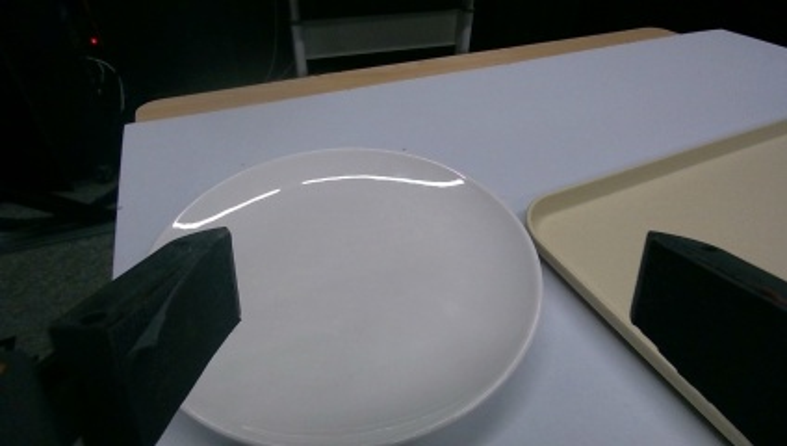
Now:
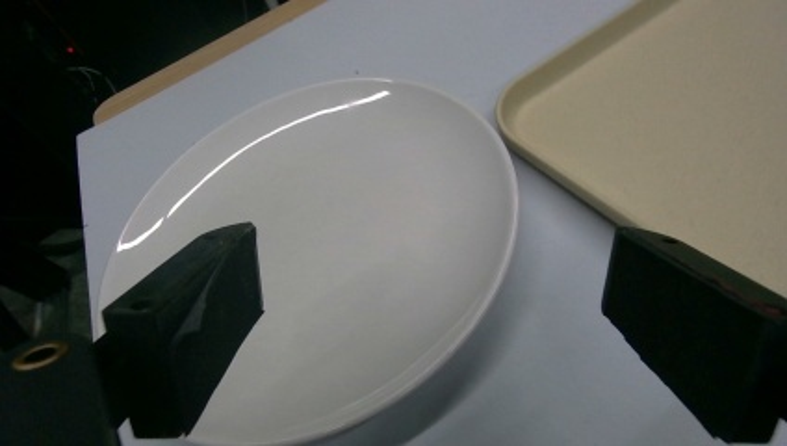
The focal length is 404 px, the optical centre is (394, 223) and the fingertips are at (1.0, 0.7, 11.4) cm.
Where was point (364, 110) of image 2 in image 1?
[405, 185]
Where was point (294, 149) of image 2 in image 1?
[332, 200]
